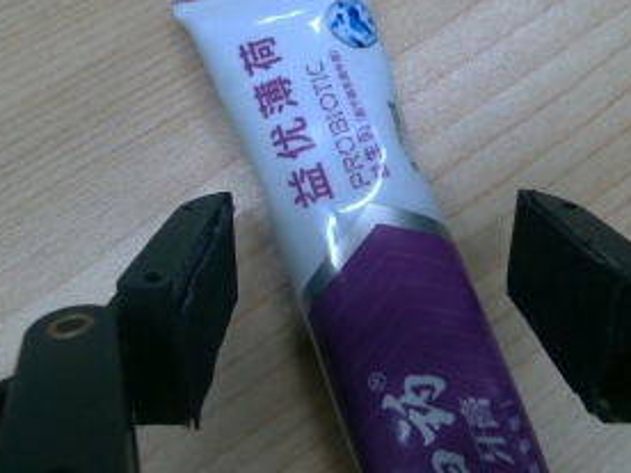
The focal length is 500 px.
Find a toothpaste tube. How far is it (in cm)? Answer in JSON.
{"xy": [284, 30], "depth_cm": 10.8}
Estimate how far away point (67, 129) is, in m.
0.12
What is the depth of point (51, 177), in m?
0.12
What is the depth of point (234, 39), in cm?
10.9
